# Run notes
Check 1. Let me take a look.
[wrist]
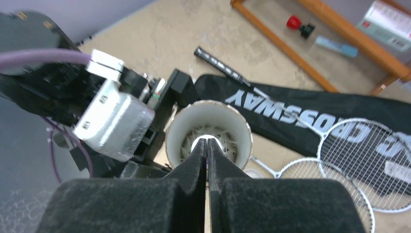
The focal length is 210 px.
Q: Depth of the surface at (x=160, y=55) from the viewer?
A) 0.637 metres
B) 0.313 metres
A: A
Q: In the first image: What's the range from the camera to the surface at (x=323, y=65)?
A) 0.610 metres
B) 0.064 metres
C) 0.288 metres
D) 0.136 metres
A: A
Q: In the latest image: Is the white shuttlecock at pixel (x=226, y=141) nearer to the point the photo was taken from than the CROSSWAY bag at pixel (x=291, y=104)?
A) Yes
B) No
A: A
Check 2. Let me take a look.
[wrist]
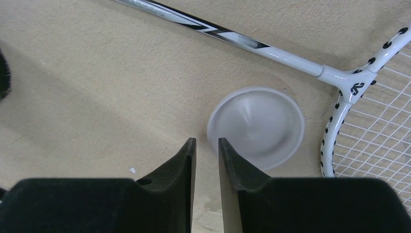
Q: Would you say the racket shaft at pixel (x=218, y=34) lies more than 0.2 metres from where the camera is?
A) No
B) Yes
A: A
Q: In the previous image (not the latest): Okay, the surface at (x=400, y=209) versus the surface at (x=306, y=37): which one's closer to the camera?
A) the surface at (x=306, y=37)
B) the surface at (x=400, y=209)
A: B
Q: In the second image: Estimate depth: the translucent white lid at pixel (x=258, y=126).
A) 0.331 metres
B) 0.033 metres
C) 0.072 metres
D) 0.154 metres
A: D
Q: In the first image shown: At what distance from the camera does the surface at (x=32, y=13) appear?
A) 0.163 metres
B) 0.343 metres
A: A
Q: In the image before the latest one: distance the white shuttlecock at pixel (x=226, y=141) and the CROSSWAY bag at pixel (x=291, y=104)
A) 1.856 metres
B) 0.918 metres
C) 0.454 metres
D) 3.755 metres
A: C
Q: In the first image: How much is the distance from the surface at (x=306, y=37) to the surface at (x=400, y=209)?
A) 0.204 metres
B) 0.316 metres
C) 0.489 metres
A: C
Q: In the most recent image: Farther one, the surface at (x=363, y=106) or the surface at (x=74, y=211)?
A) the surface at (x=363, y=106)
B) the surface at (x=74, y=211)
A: A
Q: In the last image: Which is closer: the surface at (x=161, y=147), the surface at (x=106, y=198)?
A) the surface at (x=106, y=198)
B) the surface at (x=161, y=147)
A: A
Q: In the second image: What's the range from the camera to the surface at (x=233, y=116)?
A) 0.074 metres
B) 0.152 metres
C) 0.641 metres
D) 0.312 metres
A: B
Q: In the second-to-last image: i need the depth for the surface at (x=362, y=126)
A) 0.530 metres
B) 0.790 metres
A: A
